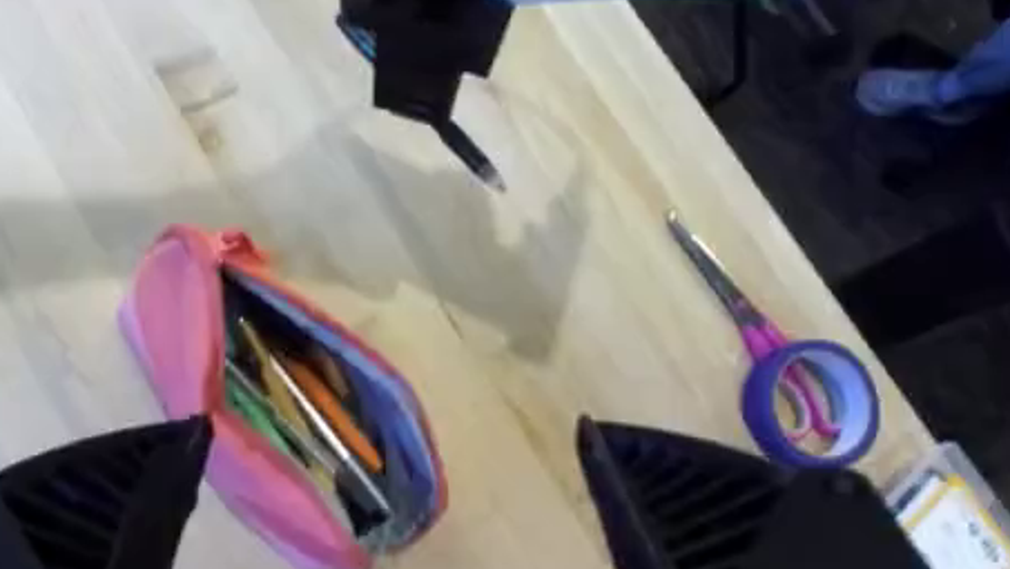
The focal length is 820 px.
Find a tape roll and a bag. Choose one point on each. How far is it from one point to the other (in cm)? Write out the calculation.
Tape roll: at (826, 360), depth ≈ 60.8 cm
Bag: at (250, 360), depth ≈ 47.2 cm
Difference across the image ≈ 40.6 cm
Depth difference = 60.8 - 47.2 = 13.6 cm
Total distance = √(difference across the image² + depth difference²) = √(40.6² + 13.6²) = 42.8 cm
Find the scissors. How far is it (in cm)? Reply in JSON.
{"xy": [765, 340], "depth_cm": 62.1}
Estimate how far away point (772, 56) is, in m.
2.07
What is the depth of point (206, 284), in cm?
41.8
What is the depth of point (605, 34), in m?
0.68
